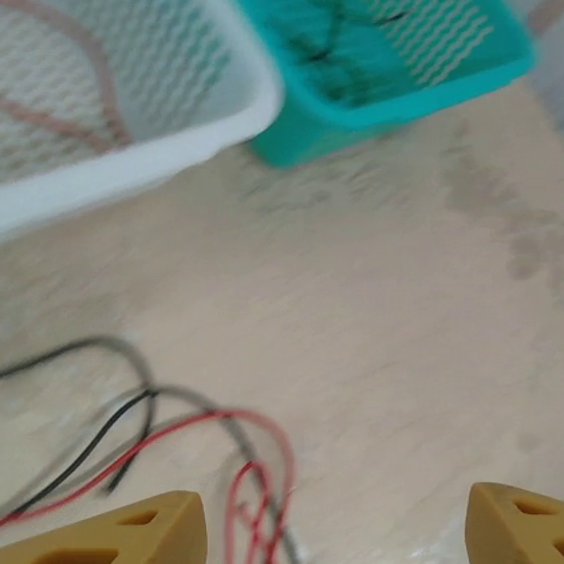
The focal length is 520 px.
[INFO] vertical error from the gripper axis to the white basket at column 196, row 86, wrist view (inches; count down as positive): -2.4
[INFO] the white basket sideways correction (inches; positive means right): -3.1
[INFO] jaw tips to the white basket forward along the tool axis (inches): 10.3
